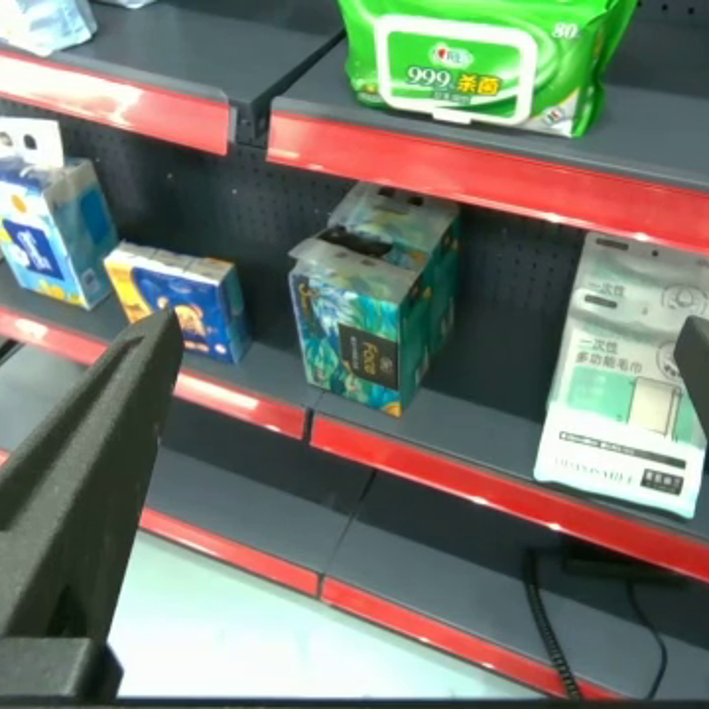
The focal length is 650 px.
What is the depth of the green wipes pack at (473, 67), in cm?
46.0
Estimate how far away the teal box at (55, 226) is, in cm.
77.7
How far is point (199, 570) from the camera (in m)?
1.06
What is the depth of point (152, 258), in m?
0.74
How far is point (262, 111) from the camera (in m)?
0.51
